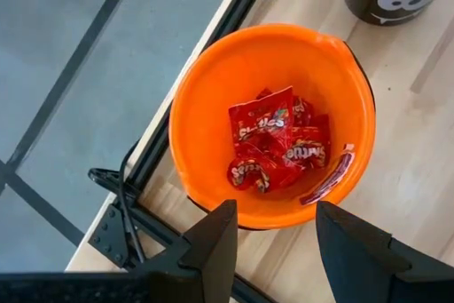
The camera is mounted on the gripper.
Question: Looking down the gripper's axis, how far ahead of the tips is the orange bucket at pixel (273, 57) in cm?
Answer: 18.8 cm

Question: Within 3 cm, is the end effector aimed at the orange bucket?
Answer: nope

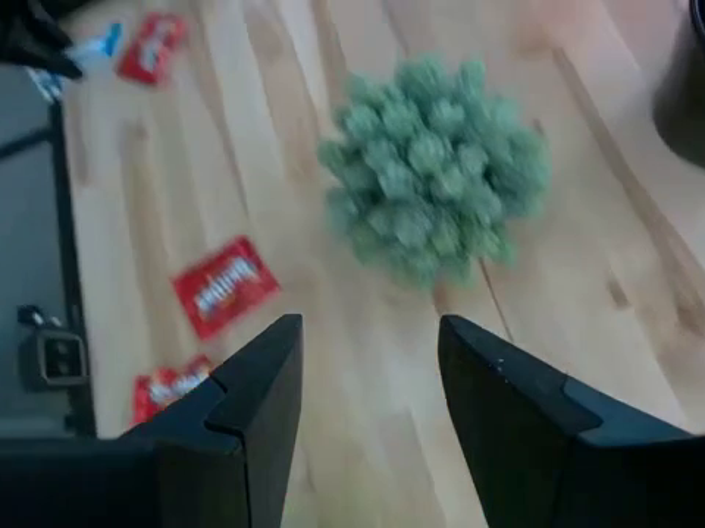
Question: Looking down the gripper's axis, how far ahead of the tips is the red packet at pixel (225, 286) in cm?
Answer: 29.1 cm

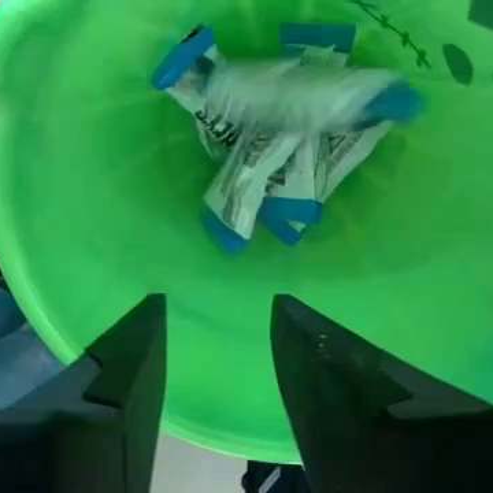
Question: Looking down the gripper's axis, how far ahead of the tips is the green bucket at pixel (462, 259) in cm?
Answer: 4.6 cm

